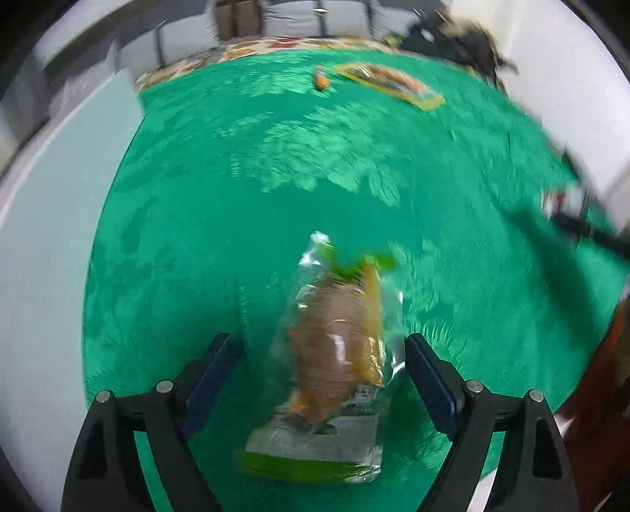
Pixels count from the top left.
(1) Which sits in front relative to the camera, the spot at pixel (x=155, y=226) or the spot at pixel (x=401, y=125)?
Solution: spot at pixel (x=155, y=226)
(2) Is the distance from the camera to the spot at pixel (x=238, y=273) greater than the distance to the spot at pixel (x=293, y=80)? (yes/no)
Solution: No.
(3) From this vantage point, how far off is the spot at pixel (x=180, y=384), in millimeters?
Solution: 70
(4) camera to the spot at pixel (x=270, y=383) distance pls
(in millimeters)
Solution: 113
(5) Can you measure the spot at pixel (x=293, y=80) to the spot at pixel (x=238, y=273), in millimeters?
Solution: 317
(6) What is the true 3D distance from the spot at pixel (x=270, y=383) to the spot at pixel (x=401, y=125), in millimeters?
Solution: 269
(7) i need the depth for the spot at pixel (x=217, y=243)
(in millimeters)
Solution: 150
